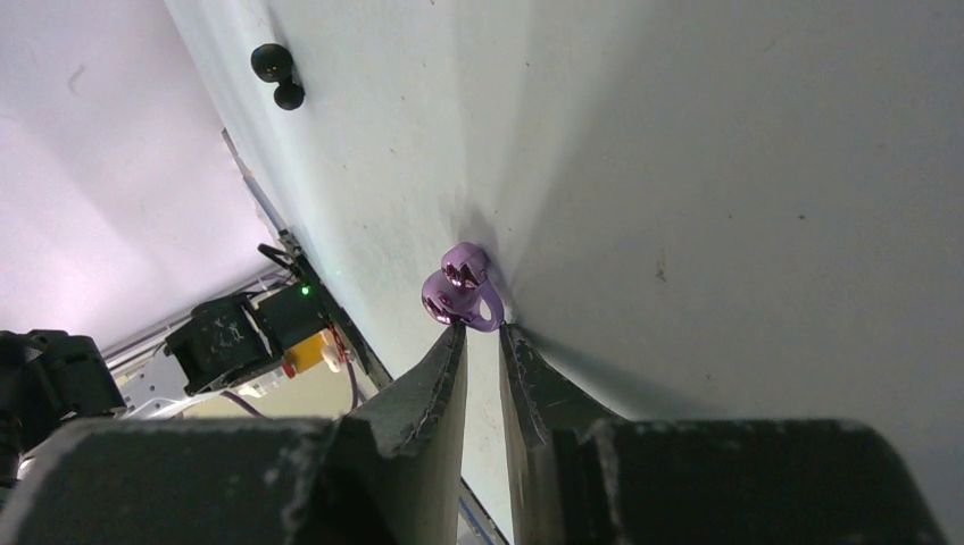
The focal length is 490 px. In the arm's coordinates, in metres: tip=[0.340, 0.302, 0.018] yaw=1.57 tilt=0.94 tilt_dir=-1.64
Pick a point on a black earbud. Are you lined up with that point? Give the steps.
Black earbud: at (279, 74)
Spot straight below the gripper: (501, 320)
Error right in the image ≈ -0.138 m
Error up in the image ≈ 0.029 m
Image right, in the arm's axes = (cos(yaw), sin(yaw)) = (cos(1.57), sin(1.57)) = (0.001, 1.000)
Image up, in the arm's axes = (-sin(yaw), cos(yaw)) = (-1.000, 0.001)
Move = error right * image right + error up * image up = -0.138 * (0.001, 1.000) + 0.029 * (-1.000, 0.001) = (-0.029, -0.138) m
Goal = tip + move = (0.340, 0.302) + (-0.029, -0.138) = (0.311, 0.164) m
Length of the move = sqrt((-0.029)^2 + (-0.138)^2) = 0.141 m
Lined up (within 0.02 m)? 0.141 >= 0.02, so no
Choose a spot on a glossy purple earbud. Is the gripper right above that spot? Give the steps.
Glossy purple earbud: at (458, 290)
Spot straight below the gripper: (501, 320)
Error right in the image ≈ -0.010 m
Error up in the image ≈ 0.010 m
Image right, in the arm's axes = (cos(yaw), sin(yaw)) = (cos(1.57), sin(1.57)) = (0.001, 1.000)
Image up, in the arm's axes = (-sin(yaw), cos(yaw)) = (-1.000, 0.001)
Move = error right * image right + error up * image up = -0.010 * (0.001, 1.000) + 0.010 * (-1.000, 0.001) = (-0.010, -0.010) m
Goal = tip + move = (0.340, 0.302) + (-0.010, -0.010) = (0.330, 0.292) m
Length of the move = sqrt((-0.010)^2 + (-0.010)^2) = 0.014 m
Lined up (within 0.02 m)? 0.014 < 0.02, so yes
